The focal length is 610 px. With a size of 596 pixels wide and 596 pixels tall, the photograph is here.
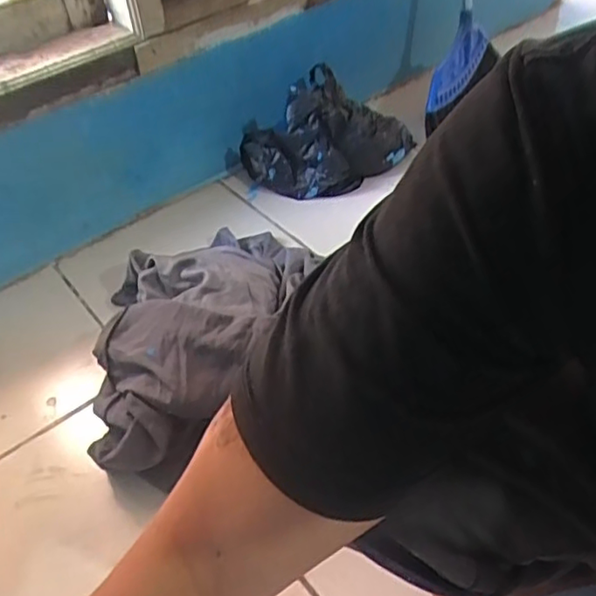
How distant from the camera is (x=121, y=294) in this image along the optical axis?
0.86 meters

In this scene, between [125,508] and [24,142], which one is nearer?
[125,508]

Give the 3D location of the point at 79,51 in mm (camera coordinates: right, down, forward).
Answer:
(-293, -330, 821)

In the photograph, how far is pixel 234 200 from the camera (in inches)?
40.40

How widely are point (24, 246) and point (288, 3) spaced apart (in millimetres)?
604

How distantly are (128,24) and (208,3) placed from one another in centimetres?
12.9

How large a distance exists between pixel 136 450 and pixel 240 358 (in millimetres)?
143

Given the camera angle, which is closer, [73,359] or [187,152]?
[73,359]

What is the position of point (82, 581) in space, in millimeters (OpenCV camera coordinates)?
(-213, 280, 604)

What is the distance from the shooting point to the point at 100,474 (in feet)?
2.18

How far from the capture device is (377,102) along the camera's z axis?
1.22 meters

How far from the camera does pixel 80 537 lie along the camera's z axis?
63.6 cm

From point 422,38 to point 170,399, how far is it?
0.92 m

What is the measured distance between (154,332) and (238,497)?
16.86 inches

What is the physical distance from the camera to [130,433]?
2.067 feet

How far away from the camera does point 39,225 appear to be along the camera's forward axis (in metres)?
1.03

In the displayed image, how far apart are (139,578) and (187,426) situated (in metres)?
0.39

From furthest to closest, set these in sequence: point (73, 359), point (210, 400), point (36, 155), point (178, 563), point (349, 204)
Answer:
point (349, 204) > point (36, 155) > point (73, 359) > point (210, 400) > point (178, 563)

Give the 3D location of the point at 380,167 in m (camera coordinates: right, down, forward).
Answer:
(0.139, -0.219, 1.025)

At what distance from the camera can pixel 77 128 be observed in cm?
90.6

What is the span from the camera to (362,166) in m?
1.01

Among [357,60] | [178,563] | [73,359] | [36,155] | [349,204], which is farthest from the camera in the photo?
[357,60]

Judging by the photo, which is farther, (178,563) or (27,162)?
(27,162)
